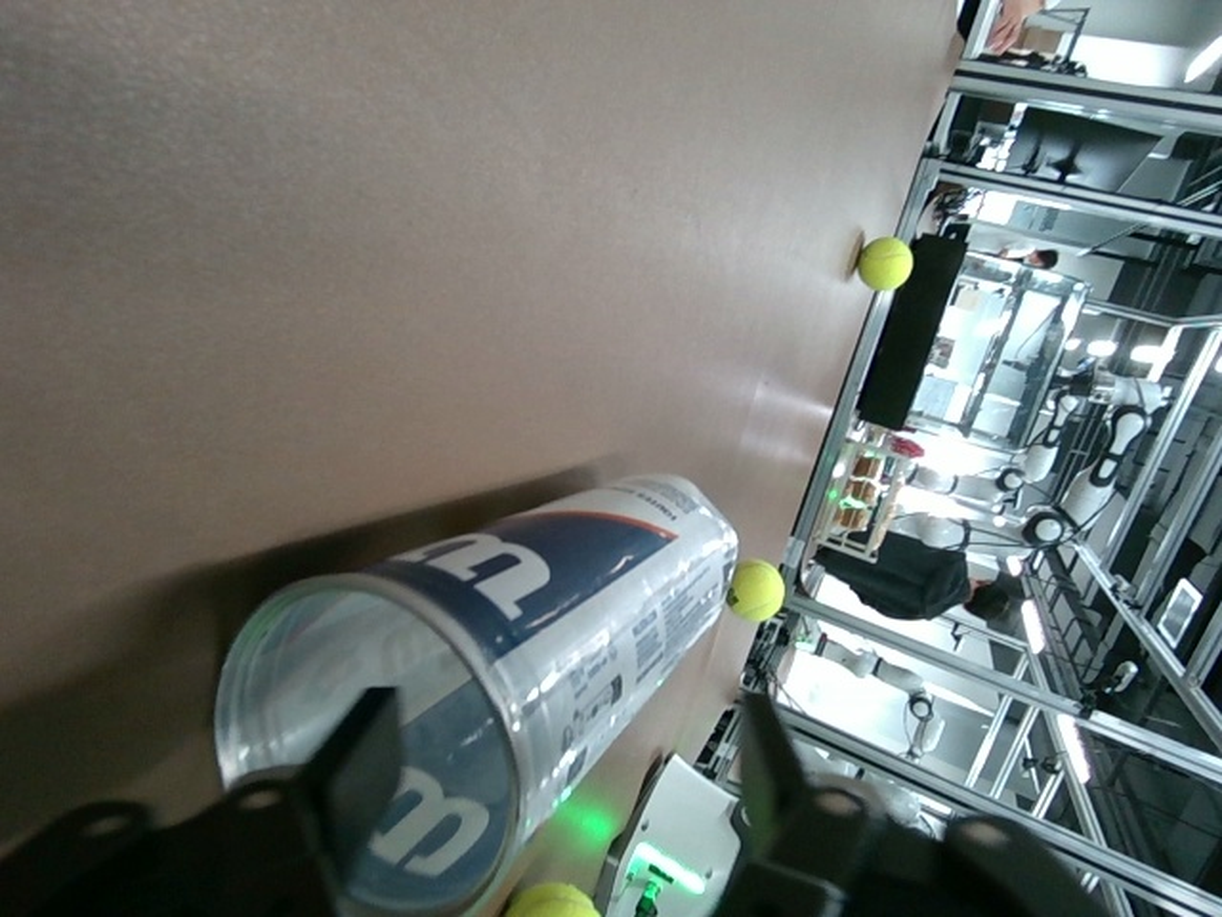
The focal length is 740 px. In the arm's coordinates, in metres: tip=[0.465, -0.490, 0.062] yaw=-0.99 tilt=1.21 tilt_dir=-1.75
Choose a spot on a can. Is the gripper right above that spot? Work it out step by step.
Can: at (554, 612)
Spot straight below the gripper: (469, 696)
Gap right in the picture ≈ 0.024 m
Gap up in the picture ≈ 0.009 m
Picture right, in the arm's axes = (cos(yaw), sin(yaw)) = (cos(-0.99), sin(-0.99)) = (0.549, -0.836)
Picture up, in the arm's axes = (-sin(yaw), cos(yaw)) = (0.836, 0.549)
Move = gap right × picture right + gap up × picture up = 0.024 × (0.549, -0.836) + 0.009 × (0.836, 0.549) = (0.021, -0.015) m
Target = tip + move = (0.465, -0.490) + (0.021, -0.015) = (0.486, -0.505) m
Length of the move = √(0.021² + (-0.015)²) = 0.026 m
Lined up (within 0.02 m)? 0.026 ≥ 0.02, so no
